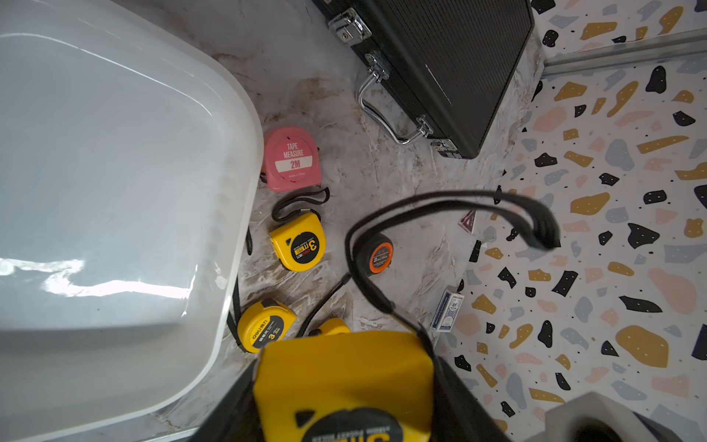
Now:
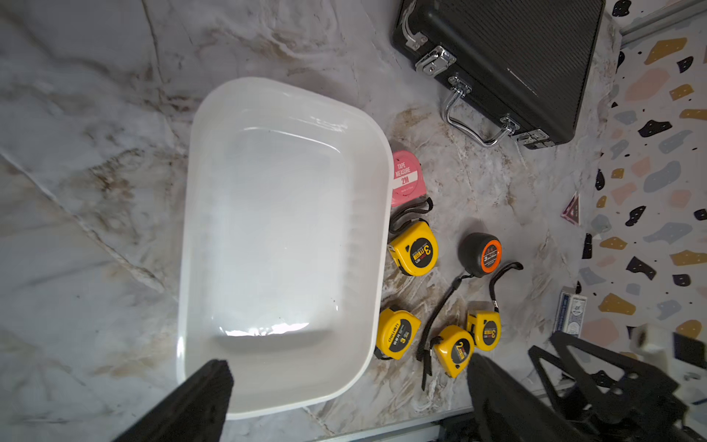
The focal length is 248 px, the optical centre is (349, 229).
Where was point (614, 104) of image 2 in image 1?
[524, 129]
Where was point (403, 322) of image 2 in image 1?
[274, 318]
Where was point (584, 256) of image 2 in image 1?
[471, 260]
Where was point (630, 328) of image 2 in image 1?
[488, 324]
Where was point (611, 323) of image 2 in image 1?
[477, 318]
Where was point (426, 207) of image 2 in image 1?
[323, 197]
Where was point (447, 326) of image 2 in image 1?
[331, 319]
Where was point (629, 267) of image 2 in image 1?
[499, 275]
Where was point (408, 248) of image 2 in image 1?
[289, 241]
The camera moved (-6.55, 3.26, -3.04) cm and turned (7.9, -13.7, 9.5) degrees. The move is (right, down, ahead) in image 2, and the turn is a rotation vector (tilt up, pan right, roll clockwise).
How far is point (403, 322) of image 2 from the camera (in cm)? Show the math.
Same point in image 1: (274, 318)
Lens distortion: small
Without the rotation = (274, 318) rotated by (-7.9, 13.7, -9.5) degrees = (351, 362)
Disparity in x = 351 − 403 = -52 px
Pixels from centre = 351 − 349 = 2 px
Depth = (focal length × move right − pixels from centre × move ahead) / disparity = (248 × (-6.55) − 2 × (-3.04)) / (-52) = (-1624.4 − (-6.08)) / (-52) = -1618.32 / (-52) = 31.1 cm
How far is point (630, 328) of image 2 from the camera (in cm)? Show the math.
Same point in image 1: (488, 324)
Lens distortion: small, but non-square pixels can throw off triangulation
Depth by eye ≈ 50.1 cm
